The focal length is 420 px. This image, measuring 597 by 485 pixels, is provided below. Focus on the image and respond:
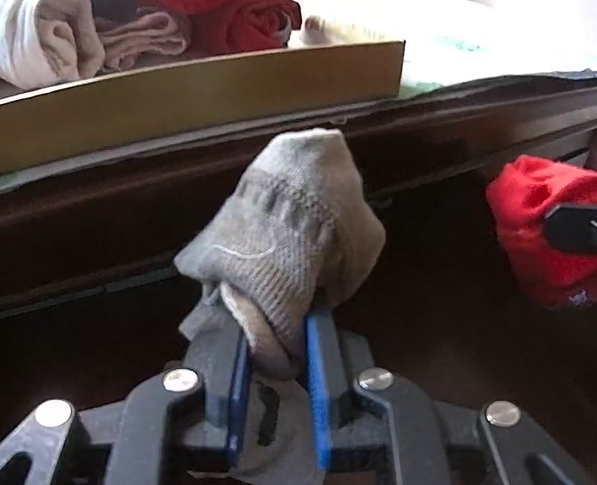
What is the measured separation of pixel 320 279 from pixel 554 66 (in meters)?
0.280

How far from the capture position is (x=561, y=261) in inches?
5.86

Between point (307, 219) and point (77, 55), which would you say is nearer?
point (307, 219)

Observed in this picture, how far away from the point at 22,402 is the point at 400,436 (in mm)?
197

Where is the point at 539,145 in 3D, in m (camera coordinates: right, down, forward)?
(0.178, -0.066, 0.262)

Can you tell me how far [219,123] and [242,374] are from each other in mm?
89

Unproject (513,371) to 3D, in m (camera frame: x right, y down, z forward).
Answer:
(0.121, 0.076, 0.206)

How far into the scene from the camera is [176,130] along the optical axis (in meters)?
0.132

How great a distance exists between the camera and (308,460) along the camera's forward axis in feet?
0.539

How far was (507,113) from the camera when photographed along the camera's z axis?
196 millimetres

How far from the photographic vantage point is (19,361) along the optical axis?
7.28 inches

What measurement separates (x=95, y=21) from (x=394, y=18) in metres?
0.272

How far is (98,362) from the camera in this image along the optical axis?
0.194 meters

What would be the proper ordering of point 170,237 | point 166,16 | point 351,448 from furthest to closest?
1. point 166,16
2. point 170,237
3. point 351,448

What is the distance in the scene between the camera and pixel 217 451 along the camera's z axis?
0.068 meters

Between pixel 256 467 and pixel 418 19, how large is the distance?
15.00 inches

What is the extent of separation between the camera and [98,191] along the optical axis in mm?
115

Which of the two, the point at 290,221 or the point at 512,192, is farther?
the point at 512,192

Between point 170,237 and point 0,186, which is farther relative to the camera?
point 170,237

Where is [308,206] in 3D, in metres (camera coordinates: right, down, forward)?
(0.003, -0.009, 0.102)

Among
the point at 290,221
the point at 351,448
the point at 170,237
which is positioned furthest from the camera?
the point at 170,237

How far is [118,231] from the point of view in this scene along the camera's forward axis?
0.415 feet

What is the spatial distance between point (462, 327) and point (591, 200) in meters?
0.109
